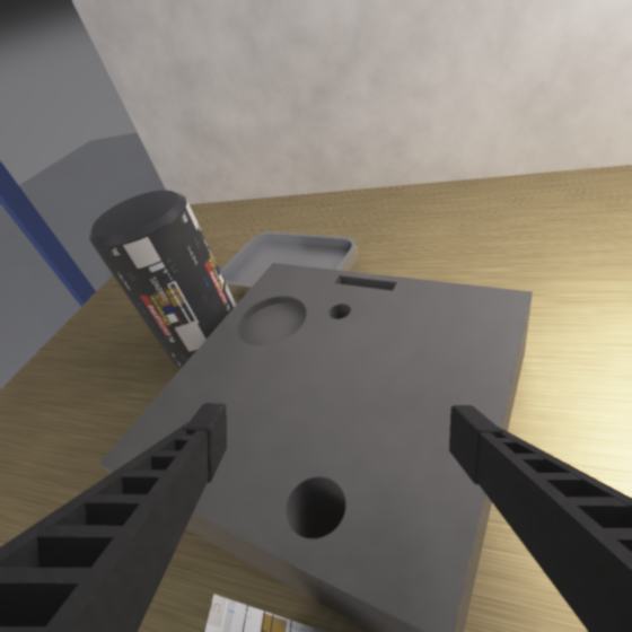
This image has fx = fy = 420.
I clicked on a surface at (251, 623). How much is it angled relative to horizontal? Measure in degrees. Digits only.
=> 56
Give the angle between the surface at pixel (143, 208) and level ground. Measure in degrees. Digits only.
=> 0
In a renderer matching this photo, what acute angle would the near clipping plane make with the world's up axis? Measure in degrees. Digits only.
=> 40
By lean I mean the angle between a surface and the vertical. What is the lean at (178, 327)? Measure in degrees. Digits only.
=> 0
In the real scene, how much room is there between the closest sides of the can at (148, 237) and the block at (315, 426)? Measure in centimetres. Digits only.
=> 2
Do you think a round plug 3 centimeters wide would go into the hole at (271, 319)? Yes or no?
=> Yes.
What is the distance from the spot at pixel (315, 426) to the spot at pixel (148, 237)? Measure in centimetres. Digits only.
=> 15
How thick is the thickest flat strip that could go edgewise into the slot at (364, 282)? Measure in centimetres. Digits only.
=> 1
